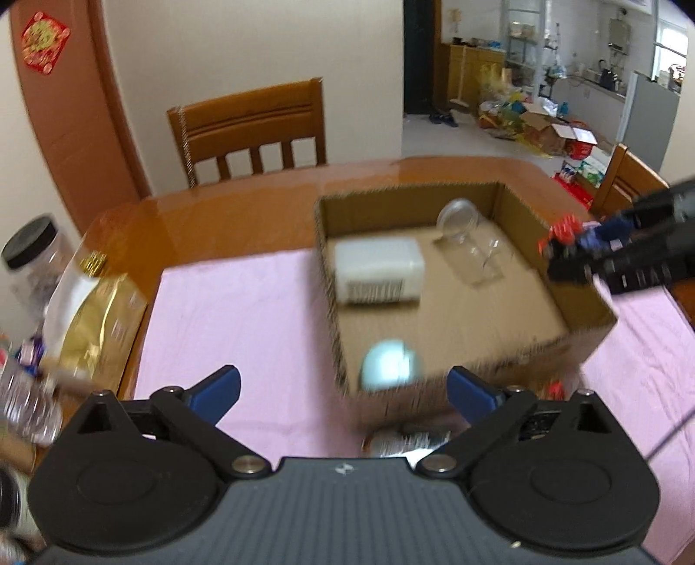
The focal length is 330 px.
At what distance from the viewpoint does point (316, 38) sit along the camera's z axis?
4.603 ft

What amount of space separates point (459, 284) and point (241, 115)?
649 millimetres

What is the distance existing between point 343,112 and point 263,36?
70.9cm

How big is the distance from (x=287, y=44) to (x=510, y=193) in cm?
172.9

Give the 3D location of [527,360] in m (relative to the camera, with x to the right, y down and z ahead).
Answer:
(0.133, 0.049, 0.204)

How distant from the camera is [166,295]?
14.06 inches

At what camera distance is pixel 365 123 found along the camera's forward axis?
1.88m

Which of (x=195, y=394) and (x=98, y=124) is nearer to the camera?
(x=195, y=394)

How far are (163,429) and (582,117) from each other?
16.269ft

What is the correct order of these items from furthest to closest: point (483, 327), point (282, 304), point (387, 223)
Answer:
point (387, 223)
point (282, 304)
point (483, 327)

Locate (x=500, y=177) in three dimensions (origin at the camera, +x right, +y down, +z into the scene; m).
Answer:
(0.296, -0.216, 0.533)

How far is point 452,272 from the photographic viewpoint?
34.3 centimetres

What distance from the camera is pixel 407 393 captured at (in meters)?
0.20

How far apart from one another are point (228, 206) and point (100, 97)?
1.71 m

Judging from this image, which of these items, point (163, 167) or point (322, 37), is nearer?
point (322, 37)

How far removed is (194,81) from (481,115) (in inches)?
111.74

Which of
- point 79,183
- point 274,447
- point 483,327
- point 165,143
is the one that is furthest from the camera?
point 165,143

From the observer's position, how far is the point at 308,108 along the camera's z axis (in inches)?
27.15

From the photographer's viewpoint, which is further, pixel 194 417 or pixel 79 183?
pixel 79 183

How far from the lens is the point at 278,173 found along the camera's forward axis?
1.824ft

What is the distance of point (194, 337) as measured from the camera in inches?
12.36

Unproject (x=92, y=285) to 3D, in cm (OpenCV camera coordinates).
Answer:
(-29.1, -0.8, 29.2)

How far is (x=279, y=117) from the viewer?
0.69 m
